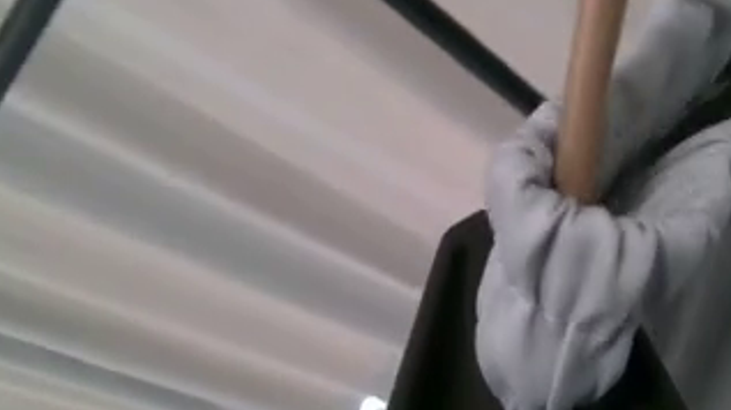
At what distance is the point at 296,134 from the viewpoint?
140.2 centimetres

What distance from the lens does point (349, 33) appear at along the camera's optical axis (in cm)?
123.3

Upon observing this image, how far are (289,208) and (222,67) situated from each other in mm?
313

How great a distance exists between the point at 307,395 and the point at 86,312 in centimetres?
55.7

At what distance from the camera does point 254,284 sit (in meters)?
1.583

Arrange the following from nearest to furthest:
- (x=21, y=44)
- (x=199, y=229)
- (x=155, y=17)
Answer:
(x=21, y=44) < (x=155, y=17) < (x=199, y=229)

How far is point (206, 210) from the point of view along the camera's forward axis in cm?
145.5

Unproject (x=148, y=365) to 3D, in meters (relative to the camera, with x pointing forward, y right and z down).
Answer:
(1.690, -0.475, 0.358)

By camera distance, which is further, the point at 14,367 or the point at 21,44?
the point at 14,367

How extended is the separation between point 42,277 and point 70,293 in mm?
63

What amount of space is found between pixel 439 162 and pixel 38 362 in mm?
944

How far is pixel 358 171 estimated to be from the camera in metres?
1.475

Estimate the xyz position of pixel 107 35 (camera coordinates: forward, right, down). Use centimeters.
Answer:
(124.0, -39.9, -26.3)

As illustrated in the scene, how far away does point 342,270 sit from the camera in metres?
1.584

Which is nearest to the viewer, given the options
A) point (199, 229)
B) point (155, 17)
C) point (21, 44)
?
point (21, 44)

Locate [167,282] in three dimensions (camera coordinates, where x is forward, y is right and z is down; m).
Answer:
(1.554, -0.396, 0.159)

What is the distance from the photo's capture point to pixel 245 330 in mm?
1668

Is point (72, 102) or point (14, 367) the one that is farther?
point (14, 367)

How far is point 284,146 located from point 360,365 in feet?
2.078

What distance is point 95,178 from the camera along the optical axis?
1.383 meters

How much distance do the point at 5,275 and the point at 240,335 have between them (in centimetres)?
47.4

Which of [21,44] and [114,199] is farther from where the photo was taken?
[114,199]

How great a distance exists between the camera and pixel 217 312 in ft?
5.322
